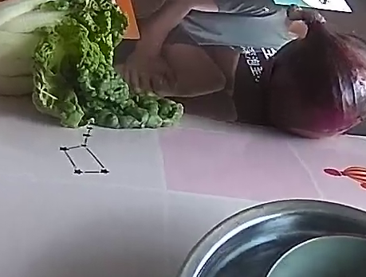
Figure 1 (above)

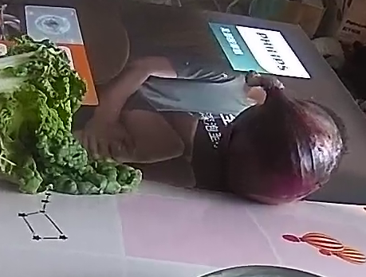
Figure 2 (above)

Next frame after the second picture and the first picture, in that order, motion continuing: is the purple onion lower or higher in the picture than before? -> Higher
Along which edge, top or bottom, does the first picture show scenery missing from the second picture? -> Bottom
